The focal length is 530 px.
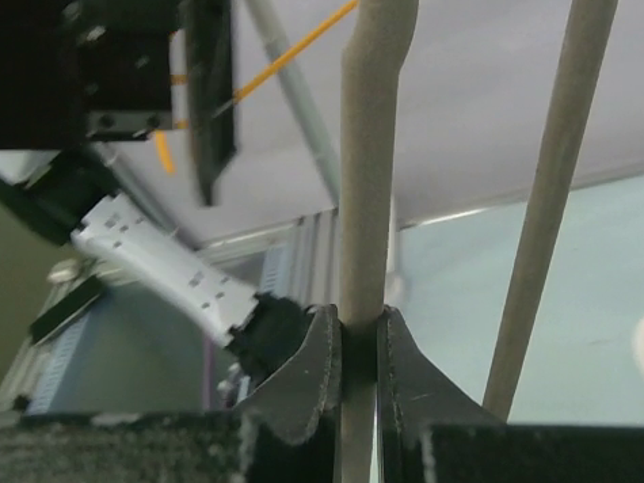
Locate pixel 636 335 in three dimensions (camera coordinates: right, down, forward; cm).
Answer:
(23.9, 7.2, 38.0)

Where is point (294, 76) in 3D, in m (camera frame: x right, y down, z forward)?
(-0.024, -0.150, 0.489)

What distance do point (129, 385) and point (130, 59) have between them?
2.181 feet

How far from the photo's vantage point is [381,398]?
0.263 ft

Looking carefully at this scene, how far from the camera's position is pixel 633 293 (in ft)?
1.913

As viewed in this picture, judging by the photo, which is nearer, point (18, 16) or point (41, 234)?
point (18, 16)

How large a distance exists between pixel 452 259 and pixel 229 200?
0.386m

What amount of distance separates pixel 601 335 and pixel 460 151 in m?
0.336

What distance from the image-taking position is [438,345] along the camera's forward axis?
0.642 metres

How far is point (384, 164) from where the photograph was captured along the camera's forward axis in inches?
4.09

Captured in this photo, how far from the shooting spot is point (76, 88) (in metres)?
0.232

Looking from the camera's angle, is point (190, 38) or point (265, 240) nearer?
point (190, 38)

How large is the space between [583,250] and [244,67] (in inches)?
19.90

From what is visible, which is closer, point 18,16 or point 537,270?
point 537,270

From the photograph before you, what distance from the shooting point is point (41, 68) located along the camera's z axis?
22.6cm

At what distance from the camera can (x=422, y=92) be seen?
2.353 ft

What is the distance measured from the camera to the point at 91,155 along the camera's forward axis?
1.872ft

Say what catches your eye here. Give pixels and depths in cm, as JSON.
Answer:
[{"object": "bar", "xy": [364, 167], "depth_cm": 10.4}]
